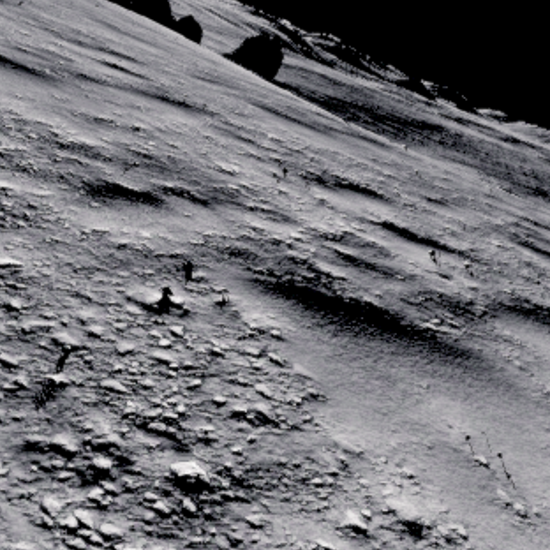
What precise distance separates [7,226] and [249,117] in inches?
191

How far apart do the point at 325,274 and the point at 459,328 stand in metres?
0.78

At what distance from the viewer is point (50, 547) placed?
1.23 metres

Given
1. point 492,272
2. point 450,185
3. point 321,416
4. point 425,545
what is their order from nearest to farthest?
point 425,545, point 321,416, point 492,272, point 450,185

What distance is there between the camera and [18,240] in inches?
89.6

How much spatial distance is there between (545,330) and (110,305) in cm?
272

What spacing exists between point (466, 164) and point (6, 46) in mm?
58537

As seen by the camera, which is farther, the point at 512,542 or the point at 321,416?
the point at 321,416

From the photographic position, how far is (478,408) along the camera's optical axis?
2295mm

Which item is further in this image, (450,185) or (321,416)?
(450,185)

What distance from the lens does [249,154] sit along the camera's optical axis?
4970 millimetres

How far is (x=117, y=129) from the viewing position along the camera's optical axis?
164 inches

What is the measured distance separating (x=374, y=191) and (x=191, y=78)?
3.80 meters

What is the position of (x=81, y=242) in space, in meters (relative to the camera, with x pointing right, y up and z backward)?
(-0.79, 0.15, -2.43)

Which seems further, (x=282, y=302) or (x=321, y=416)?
(x=282, y=302)

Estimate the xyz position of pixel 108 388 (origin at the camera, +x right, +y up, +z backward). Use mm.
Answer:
(-467, -318, -1698)

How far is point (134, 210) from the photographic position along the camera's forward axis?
2927mm

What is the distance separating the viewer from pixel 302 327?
95.0 inches

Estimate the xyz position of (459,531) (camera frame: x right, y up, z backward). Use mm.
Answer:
(533, -726, -1635)

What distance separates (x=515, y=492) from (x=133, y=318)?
1.43 metres

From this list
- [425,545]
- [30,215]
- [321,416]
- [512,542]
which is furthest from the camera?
[30,215]

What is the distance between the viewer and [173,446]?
1.58 meters

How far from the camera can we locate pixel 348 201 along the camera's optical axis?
4.71 m
